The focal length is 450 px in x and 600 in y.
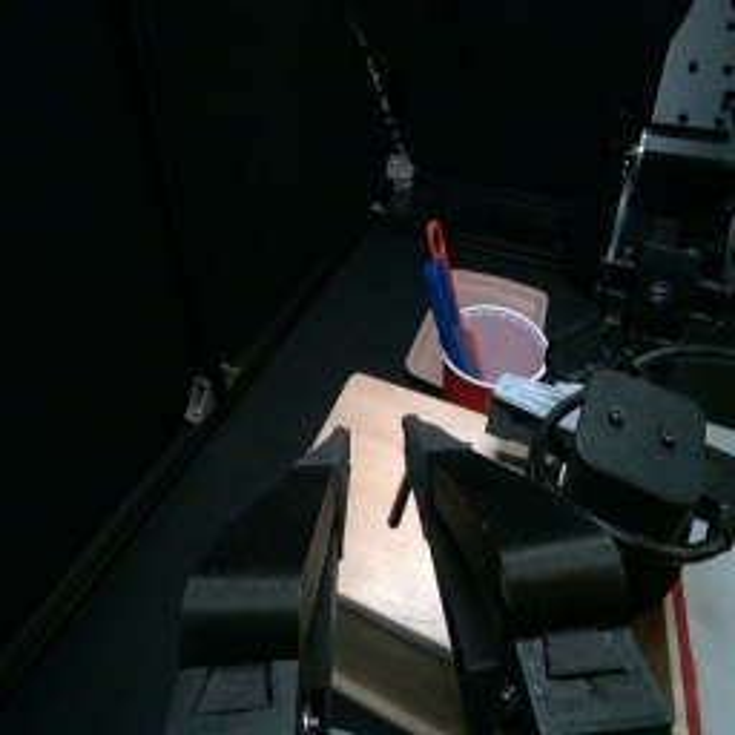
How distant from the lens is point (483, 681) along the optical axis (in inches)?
3.90

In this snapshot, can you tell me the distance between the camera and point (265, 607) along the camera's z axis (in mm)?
70

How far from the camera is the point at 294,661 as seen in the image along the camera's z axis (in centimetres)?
7.0

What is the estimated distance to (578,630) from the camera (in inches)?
2.81

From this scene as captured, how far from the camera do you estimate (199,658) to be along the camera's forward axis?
69mm

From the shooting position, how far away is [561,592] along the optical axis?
2.80 inches

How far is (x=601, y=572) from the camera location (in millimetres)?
72
